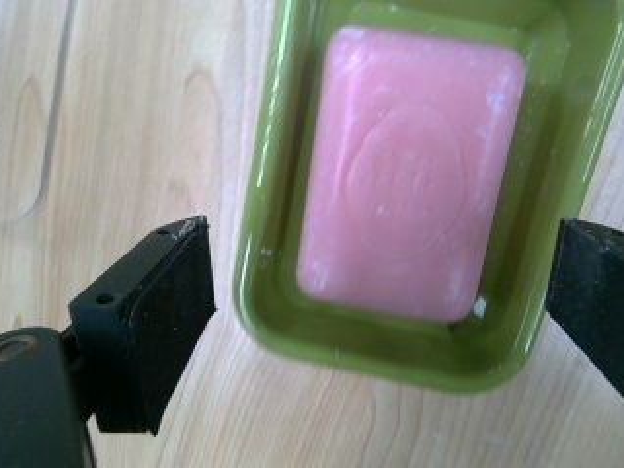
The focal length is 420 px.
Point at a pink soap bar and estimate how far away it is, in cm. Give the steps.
Pixel: (408, 176)
Endpoints: (384, 311), (430, 36)
Apparent size = sqrt((430 - 384)^2 + (311 - 36)^2) = 279 px
Actual size: about 7.6 cm
Distance from the camera = focal length * actual size / apparent size = 420 * 7.6 / 279 = 11.4 cm
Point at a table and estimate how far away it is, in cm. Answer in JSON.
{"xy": [149, 117], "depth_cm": 15.9}
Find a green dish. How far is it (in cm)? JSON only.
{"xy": [260, 242], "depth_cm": 12.9}
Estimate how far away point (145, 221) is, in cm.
16.8
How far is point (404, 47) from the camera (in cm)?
10.8
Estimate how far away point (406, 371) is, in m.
0.130
